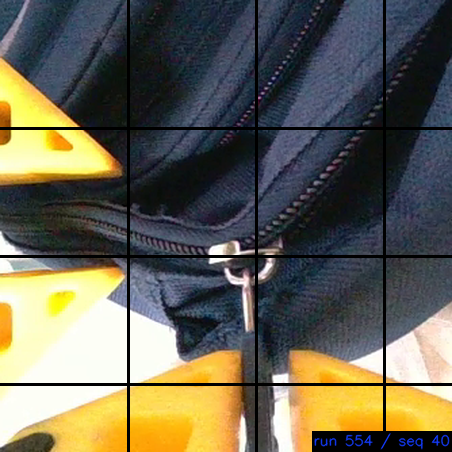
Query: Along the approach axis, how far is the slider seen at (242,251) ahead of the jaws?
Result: 0.5 inches
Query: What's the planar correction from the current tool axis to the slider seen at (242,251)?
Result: left by 0.2 inches / up by 0.7 inches
